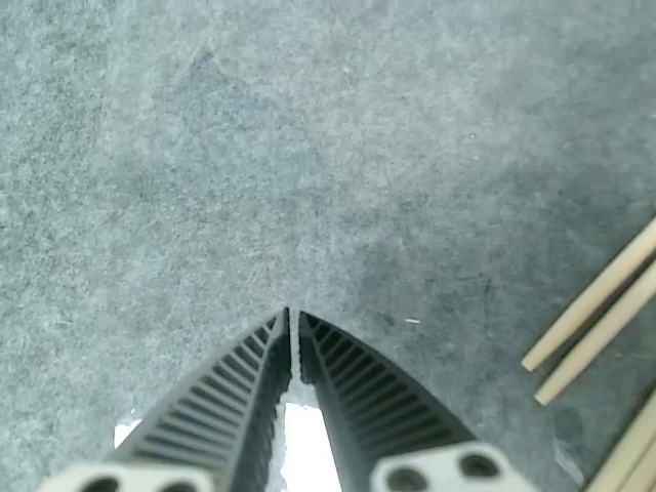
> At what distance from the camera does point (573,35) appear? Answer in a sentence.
The camera is separated from point (573,35) by 15.0 centimetres.
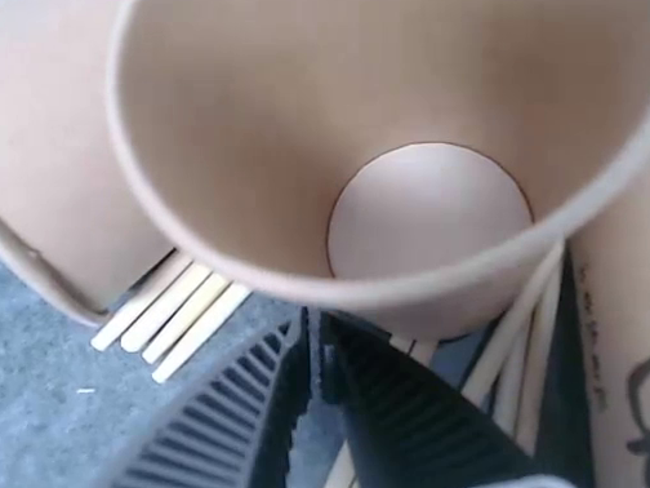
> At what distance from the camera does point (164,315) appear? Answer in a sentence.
The camera is separated from point (164,315) by 15.5 centimetres.
